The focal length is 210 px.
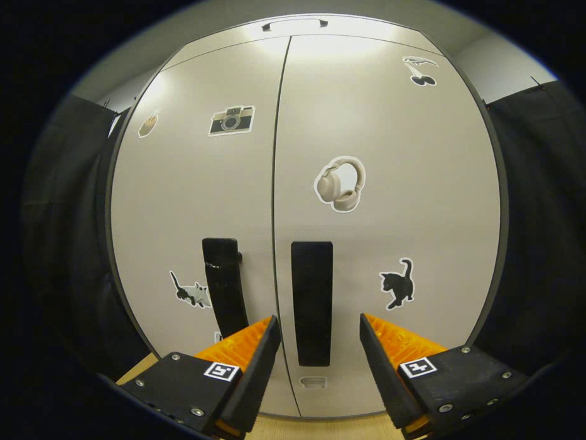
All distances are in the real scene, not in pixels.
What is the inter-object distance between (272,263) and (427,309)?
0.583ft

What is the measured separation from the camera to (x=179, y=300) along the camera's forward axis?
187mm

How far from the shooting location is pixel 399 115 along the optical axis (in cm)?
16.5

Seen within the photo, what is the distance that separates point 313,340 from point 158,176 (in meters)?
0.25

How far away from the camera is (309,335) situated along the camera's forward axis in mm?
152

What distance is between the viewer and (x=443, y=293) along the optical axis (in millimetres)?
161

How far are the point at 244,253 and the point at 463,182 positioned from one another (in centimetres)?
24.3

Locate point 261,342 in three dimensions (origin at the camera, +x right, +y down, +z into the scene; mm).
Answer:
(-23, 91, 109)

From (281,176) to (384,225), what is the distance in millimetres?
107

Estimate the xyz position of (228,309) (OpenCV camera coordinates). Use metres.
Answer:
(-0.058, 0.086, 0.151)

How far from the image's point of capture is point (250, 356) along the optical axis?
9.2cm

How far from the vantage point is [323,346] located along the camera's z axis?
0.15 meters

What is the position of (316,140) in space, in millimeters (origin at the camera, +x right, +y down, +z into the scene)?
(21, -84, 173)

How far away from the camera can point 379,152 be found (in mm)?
168

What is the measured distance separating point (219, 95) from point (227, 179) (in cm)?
12.3

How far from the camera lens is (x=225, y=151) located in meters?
0.18

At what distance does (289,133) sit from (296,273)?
0.14 meters

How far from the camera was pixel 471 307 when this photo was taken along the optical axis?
155 millimetres
